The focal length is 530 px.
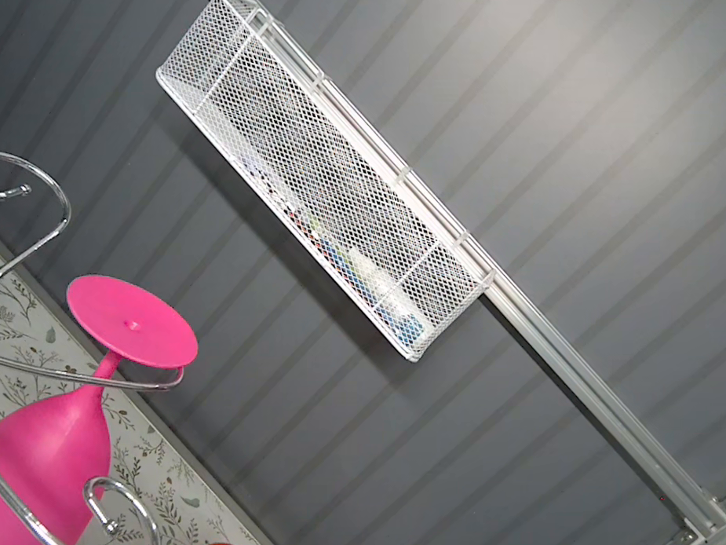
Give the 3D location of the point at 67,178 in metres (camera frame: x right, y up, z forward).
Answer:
(-0.409, 0.120, 0.750)

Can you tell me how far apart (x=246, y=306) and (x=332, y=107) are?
0.27 metres

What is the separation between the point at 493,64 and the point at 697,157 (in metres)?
0.24

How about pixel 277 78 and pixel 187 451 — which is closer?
pixel 277 78

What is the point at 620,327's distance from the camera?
597 mm

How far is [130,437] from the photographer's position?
67.6cm

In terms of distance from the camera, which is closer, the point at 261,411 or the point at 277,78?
the point at 277,78

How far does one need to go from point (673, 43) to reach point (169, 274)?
0.66m

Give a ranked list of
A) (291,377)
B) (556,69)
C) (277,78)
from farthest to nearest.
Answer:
1. (291,377)
2. (556,69)
3. (277,78)

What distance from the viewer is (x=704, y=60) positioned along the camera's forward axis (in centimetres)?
54.0

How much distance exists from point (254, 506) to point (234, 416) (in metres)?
0.13

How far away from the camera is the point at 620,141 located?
57.0cm

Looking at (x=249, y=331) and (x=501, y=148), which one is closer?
(x=501, y=148)

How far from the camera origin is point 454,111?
0.61 metres

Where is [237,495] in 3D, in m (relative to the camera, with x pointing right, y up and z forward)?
(-0.179, -0.299, 0.753)

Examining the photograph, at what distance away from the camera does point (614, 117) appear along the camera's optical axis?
569mm

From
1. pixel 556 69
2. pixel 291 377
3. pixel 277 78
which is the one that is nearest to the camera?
pixel 277 78

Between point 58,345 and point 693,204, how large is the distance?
0.78 m

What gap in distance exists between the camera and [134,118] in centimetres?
71.3

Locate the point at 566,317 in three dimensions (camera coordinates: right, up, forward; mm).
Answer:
(239, -51, 611)

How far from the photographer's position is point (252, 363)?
0.72m

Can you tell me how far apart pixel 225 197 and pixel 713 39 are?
1.895 feet

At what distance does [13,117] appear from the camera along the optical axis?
757mm
